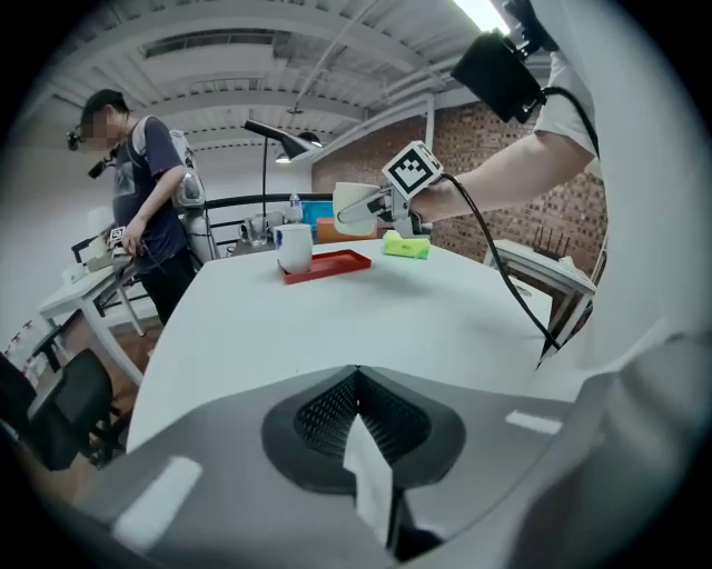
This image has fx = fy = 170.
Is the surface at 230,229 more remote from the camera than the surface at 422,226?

Yes

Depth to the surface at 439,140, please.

1.74m

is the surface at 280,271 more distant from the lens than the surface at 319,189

No

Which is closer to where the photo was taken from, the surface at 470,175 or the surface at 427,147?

The surface at 470,175

